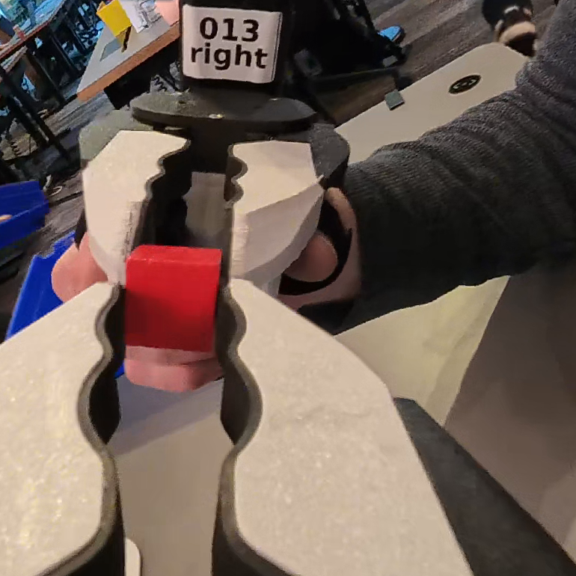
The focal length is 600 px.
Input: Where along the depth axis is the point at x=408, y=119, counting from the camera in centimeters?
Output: 78.1
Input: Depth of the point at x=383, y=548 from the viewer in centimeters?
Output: 7.1
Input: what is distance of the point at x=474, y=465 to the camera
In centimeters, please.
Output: 8.6
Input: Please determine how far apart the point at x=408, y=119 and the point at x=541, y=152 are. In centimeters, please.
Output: 38.2
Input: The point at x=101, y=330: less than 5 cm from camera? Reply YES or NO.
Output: NO
